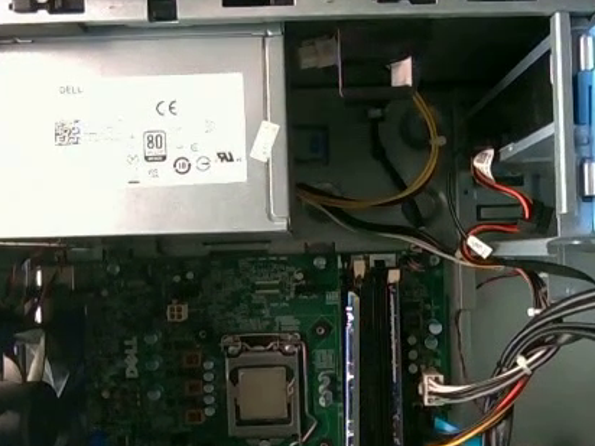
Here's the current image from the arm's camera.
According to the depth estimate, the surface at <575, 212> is 216 mm from the camera.
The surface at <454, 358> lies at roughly 368 mm from the camera.
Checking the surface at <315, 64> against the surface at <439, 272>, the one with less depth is the surface at <315, 64>.
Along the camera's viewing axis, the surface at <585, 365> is 376 mm out.
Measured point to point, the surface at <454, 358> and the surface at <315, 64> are 207 mm apart.
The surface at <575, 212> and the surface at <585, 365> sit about 209 mm from each other.
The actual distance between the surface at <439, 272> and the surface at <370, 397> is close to 91 mm.
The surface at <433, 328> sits 353 mm from the camera.
